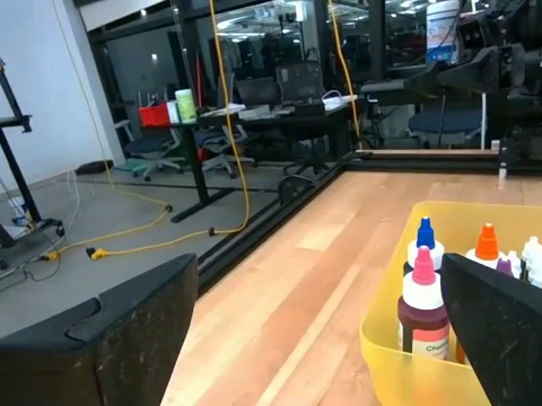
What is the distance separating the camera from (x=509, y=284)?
0.078m

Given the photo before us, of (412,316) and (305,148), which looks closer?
(412,316)

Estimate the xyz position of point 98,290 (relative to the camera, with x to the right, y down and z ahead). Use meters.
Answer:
(-0.969, 0.495, 2.098)

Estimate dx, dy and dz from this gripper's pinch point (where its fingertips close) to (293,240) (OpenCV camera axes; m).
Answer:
(0.017, 0.036, 0.429)

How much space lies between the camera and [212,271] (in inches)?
18.45

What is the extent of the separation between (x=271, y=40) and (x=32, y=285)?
300.1cm

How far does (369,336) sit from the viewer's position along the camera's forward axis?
0.864 feet

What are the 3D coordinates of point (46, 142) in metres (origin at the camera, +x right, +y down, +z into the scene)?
(-2.518, -0.679, 4.220)

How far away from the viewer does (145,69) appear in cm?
450.1

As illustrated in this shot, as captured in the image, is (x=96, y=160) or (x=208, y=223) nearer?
(x=208, y=223)

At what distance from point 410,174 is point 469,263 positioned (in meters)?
0.683

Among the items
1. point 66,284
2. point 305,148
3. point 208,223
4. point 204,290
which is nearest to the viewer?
point 204,290

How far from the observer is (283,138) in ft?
12.297

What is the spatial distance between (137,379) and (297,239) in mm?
472

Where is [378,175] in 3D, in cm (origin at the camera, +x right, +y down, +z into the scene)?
(22.5, -5.7, 75.1)

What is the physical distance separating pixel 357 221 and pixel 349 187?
15.6cm

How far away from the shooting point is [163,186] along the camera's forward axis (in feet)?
12.785

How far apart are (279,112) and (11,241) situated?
1.964 metres

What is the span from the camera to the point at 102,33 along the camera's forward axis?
4.480 metres

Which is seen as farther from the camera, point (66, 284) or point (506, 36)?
point (66, 284)

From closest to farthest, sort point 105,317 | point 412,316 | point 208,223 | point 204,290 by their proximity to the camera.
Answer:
1. point 105,317
2. point 412,316
3. point 204,290
4. point 208,223

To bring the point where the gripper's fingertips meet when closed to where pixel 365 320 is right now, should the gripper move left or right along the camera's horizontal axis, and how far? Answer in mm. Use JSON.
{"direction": "right", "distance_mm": 53}

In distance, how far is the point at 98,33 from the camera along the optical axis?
450.1cm

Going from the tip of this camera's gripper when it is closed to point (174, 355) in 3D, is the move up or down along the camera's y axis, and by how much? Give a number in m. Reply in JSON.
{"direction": "down", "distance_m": 0.017}

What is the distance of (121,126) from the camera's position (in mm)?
4844

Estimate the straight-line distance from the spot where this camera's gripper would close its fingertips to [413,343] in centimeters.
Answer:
17.3

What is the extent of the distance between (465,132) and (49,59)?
14.079 feet
